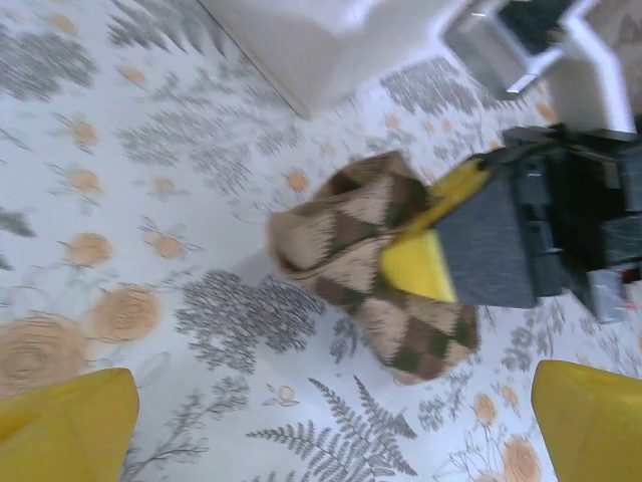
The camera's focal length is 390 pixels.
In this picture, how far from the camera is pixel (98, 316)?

18.6 centimeters

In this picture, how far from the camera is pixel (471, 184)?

16.4 centimeters

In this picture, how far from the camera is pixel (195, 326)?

20.3 centimeters

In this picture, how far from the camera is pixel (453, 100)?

44.0 centimeters

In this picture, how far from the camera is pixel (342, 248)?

16.6 centimeters

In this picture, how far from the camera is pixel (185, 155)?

25.3 centimeters

